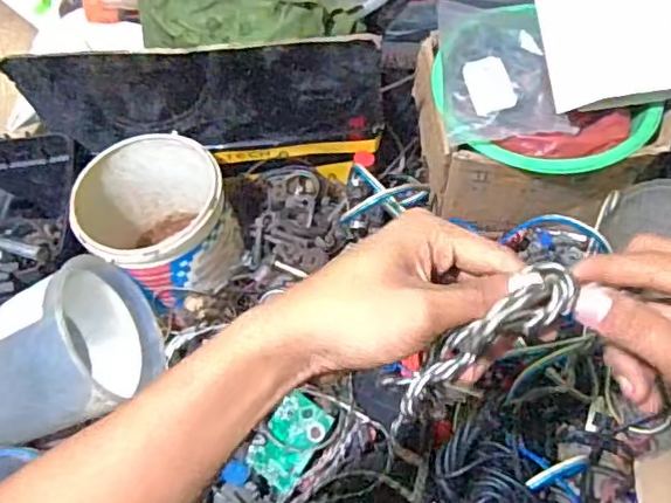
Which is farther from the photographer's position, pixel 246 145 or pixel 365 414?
pixel 246 145

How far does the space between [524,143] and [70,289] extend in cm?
56.6

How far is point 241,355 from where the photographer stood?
0.31m

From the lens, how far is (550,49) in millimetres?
783

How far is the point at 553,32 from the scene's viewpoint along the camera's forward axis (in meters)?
0.78

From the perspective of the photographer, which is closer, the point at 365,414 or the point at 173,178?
the point at 365,414

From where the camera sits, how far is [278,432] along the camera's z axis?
768mm

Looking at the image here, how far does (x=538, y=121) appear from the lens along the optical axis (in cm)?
77.5

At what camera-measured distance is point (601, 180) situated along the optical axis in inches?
33.99

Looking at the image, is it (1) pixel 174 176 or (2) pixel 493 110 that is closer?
(2) pixel 493 110

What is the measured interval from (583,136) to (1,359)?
2.288 feet

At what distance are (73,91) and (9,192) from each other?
196mm

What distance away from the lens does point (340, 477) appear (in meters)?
0.73

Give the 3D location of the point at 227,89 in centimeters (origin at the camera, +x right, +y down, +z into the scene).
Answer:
(-12.5, -18.7, 76.5)

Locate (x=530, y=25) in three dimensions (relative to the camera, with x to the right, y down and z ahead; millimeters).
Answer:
(242, -282, 823)

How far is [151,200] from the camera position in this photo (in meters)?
0.93

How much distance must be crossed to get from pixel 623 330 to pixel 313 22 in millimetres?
613

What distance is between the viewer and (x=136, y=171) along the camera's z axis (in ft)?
2.88

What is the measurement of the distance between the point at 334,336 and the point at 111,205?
25.35 inches

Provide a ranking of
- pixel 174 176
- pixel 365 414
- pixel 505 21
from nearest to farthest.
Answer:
pixel 365 414, pixel 505 21, pixel 174 176

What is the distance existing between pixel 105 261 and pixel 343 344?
1.686 ft

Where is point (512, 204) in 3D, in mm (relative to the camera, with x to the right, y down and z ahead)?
(233, -62, 870)

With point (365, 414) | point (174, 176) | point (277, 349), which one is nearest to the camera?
point (277, 349)
